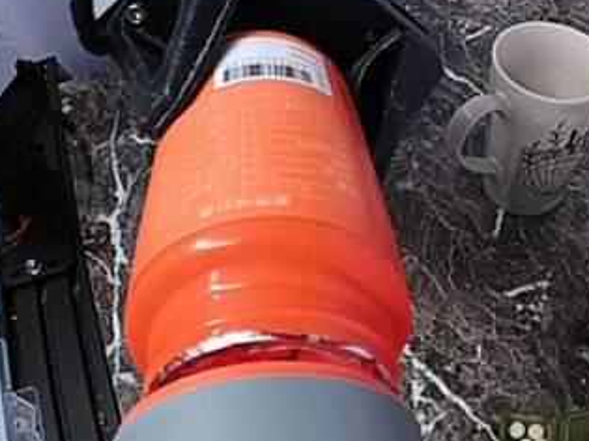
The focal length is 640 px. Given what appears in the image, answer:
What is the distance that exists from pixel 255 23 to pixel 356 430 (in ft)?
0.493

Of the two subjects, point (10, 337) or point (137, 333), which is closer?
point (137, 333)

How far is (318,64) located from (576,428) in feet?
1.094

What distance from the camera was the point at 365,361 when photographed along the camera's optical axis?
98 mm

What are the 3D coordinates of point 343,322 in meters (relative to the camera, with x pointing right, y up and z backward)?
(0.008, -0.016, -0.099)

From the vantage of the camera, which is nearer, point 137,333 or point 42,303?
point 137,333

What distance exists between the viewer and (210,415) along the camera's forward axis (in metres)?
0.081

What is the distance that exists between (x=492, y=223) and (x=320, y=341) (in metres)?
0.449

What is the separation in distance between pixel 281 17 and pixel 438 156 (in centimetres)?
38.8

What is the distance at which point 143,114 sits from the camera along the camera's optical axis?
147 mm

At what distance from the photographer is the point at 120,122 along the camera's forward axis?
0.622 meters

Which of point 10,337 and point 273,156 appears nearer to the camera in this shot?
point 273,156

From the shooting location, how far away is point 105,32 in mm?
198

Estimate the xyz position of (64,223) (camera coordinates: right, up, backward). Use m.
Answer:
(-0.201, -0.005, -0.537)

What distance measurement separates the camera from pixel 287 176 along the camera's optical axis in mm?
113

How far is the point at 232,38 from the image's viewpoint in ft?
0.522

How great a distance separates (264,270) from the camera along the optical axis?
10.2 centimetres

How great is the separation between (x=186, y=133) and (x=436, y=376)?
1.170 feet

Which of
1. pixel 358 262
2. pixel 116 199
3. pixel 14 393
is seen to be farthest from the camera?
pixel 116 199

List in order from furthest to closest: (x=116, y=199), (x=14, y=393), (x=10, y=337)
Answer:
(x=116, y=199) > (x=10, y=337) > (x=14, y=393)

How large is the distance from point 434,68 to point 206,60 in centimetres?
9.0

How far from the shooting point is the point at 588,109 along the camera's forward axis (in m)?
0.408

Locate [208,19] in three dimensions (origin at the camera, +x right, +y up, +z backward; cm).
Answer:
(-2.1, 5.0, -15.3)
